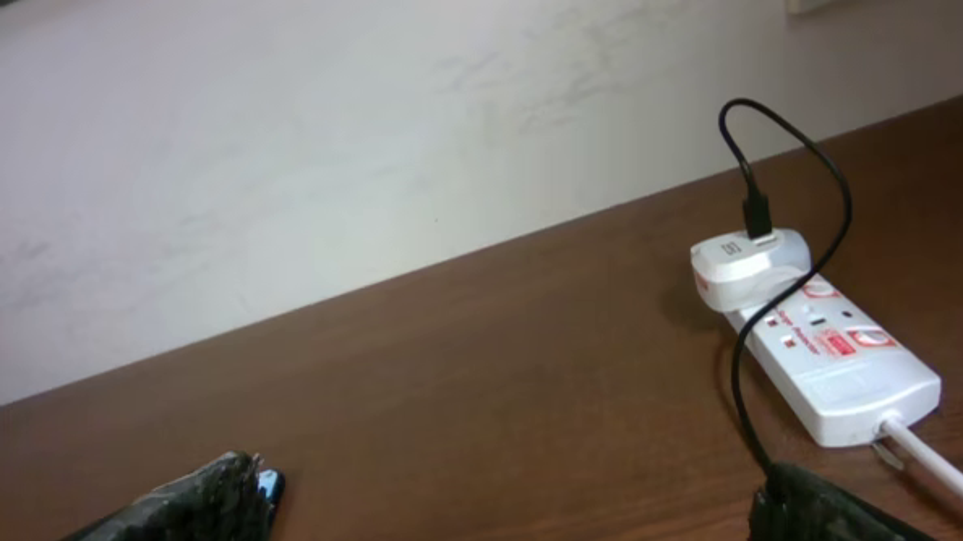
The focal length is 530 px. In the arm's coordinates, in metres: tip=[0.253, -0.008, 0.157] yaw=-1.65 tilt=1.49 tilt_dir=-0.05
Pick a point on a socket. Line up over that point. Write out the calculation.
Socket: at (835, 357)
Spot straight below the gripper: below the image
Offset right in the image ≈ 0.135 m
Offset up in the image ≈ 0.165 m
Image right, in the arm's axes = (cos(yaw), sin(yaw)) = (cos(-1.65), sin(-1.65)) = (-0.079, -0.997)
Image up, in the arm's axes = (-sin(yaw), cos(yaw)) = (0.997, -0.079)
Move = offset right · image right + offset up · image up = 0.135 · (-0.079, -0.997) + 0.165 · (0.997, -0.079) = (0.154, -0.148) m
New position = tip + move = (0.253, -0.008) + (0.154, -0.148) = (0.407, -0.156) m
Length of the move = √(0.154² + (-0.148)²) = 0.214 m
Lined up before moving (within 0.02 m)? 0.214 ≥ 0.02, so no
